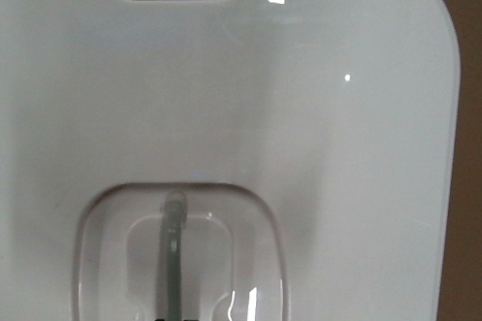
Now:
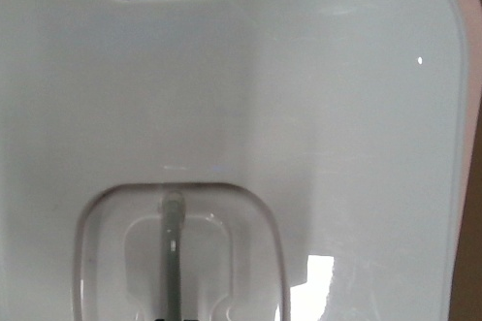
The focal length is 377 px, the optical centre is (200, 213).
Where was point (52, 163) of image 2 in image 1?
[49, 169]
